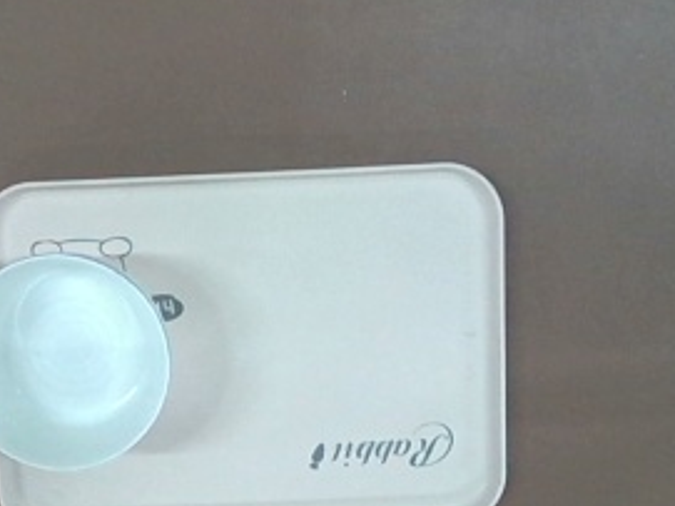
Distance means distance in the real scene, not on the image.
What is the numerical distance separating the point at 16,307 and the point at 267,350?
149 mm

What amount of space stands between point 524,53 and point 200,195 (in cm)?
20.4

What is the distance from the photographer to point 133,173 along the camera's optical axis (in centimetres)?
55.6

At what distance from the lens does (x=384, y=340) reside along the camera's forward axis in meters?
0.582

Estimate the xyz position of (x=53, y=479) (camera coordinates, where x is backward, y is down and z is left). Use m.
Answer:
(-0.572, 0.138, 0.173)

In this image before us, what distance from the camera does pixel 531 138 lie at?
577 millimetres

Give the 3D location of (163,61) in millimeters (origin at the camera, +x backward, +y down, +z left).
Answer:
(-549, -111, 101)

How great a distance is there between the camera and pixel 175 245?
1.844 ft

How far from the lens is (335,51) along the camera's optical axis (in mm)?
559

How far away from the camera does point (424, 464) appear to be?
59.4 centimetres

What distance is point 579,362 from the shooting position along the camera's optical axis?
0.598 meters

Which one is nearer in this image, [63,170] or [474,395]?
[63,170]

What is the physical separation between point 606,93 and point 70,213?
31.9 centimetres

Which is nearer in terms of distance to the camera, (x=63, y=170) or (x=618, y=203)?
(x=63, y=170)

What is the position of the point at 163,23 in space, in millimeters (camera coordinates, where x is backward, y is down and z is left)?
(-547, -132, 101)

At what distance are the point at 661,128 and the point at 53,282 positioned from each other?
0.363 m

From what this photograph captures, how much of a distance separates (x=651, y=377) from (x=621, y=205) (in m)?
0.106

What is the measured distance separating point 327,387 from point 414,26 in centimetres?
21.7

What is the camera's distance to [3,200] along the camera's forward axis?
1.798 feet

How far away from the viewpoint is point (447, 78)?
56.8 centimetres
